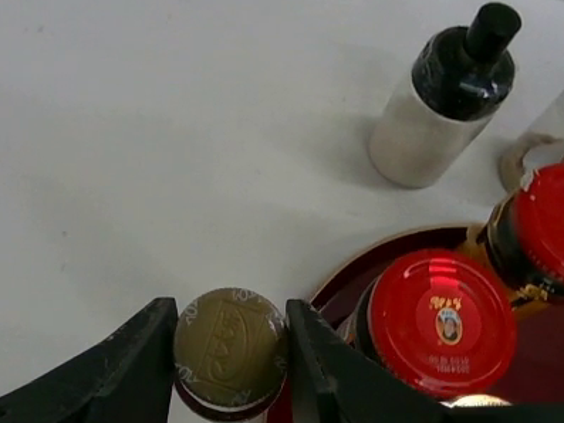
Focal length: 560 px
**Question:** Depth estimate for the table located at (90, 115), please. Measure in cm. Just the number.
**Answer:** 41.3

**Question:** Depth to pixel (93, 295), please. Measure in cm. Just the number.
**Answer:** 35.7

